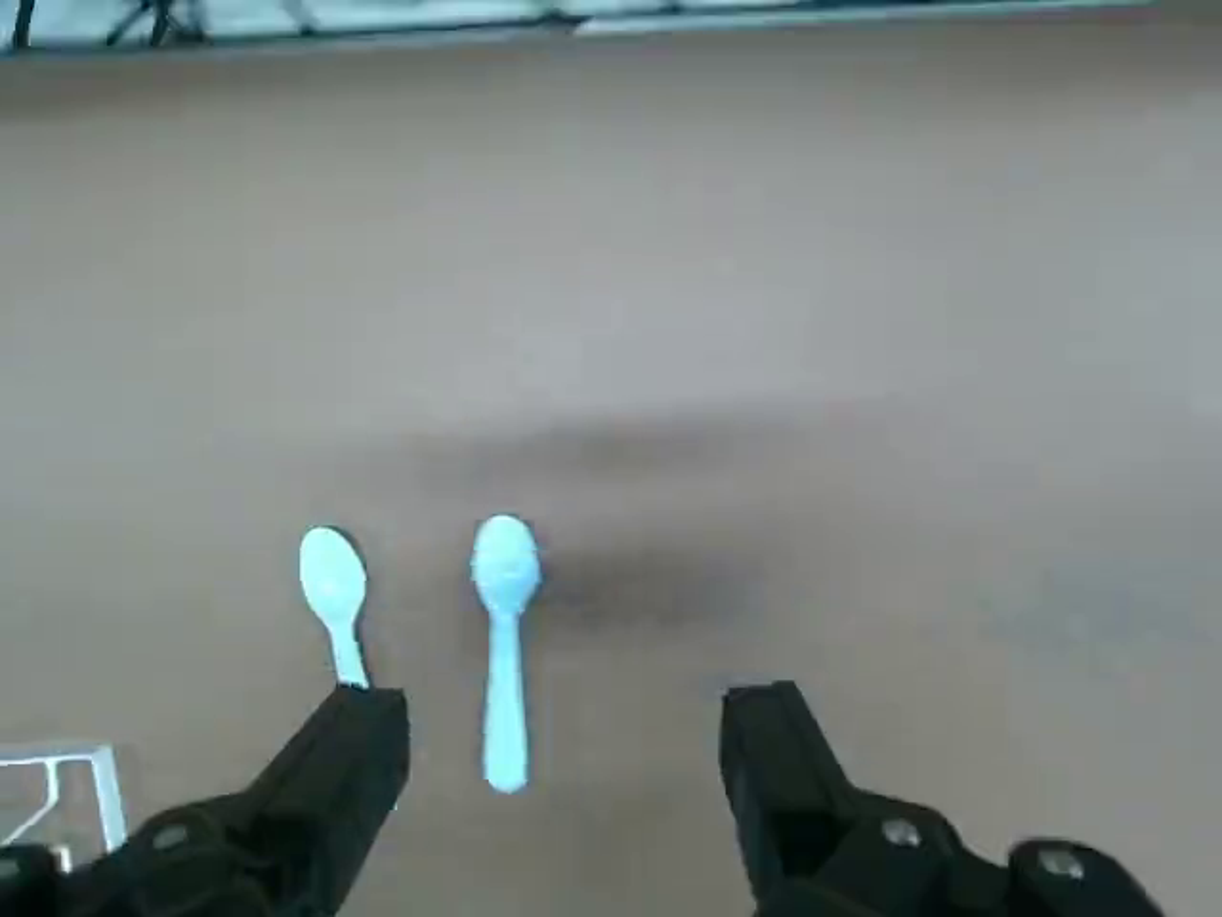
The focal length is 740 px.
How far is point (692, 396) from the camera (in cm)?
39.5
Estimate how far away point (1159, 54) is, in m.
0.383
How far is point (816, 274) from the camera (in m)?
0.390
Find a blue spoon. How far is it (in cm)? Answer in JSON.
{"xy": [506, 574], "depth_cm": 39.8}
